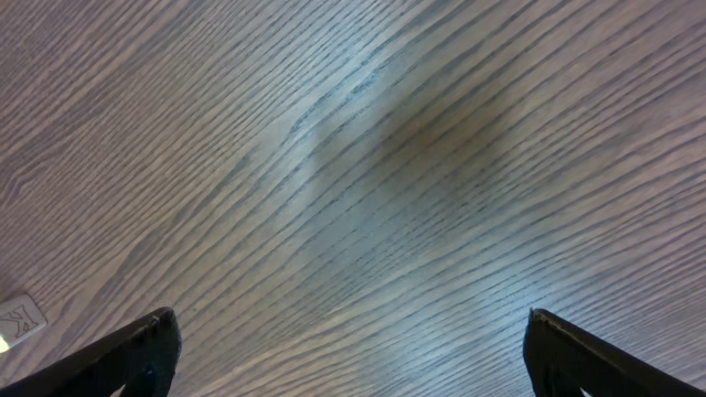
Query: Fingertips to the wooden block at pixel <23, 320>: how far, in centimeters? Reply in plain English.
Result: Straight-line range from the fingertips to the wooden block at pixel <23, 320>: 31.1 cm.
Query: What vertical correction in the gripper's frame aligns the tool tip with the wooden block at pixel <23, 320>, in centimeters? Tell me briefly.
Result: You'd move 12.7 cm down.
